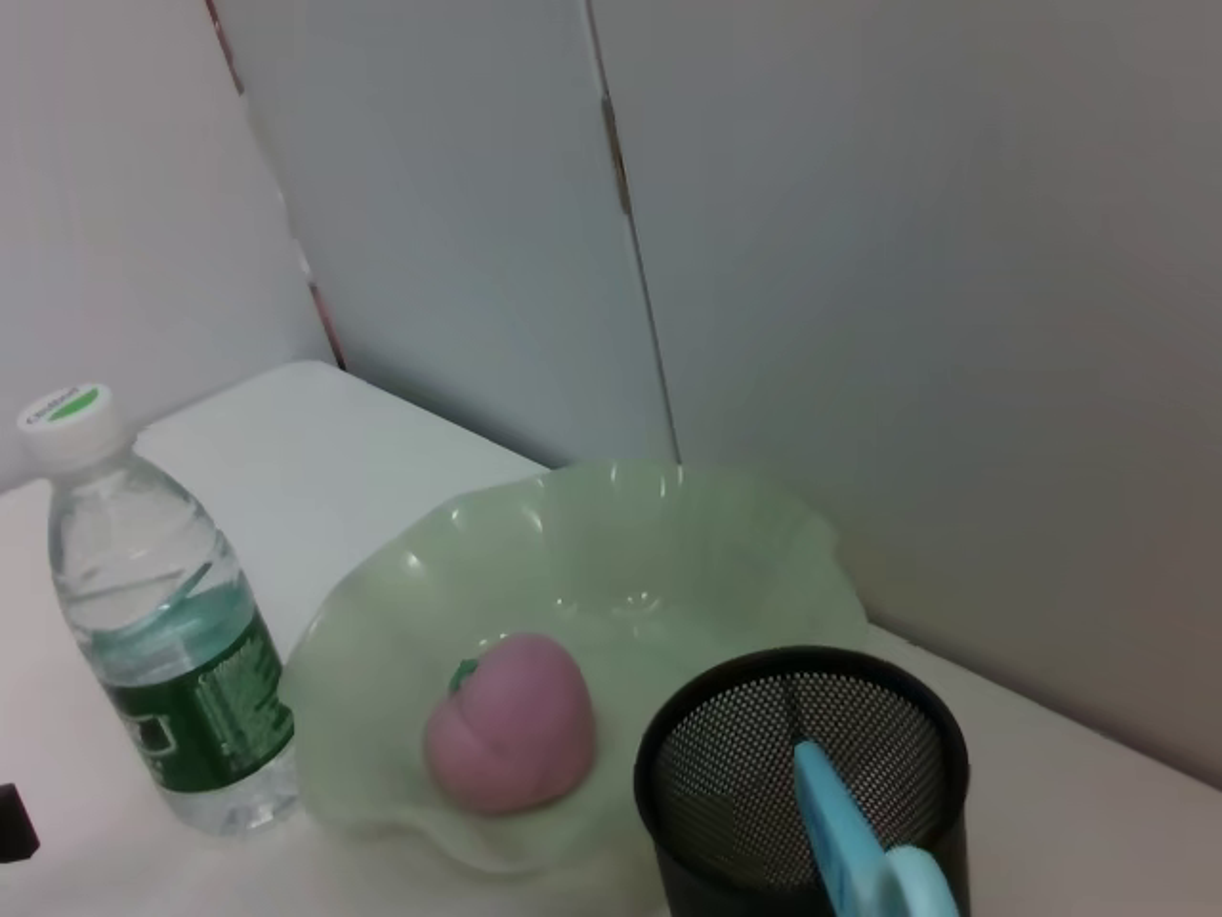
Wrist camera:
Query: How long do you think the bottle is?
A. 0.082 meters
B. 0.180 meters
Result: B. 0.180 meters
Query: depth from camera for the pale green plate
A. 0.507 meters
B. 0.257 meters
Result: A. 0.507 meters
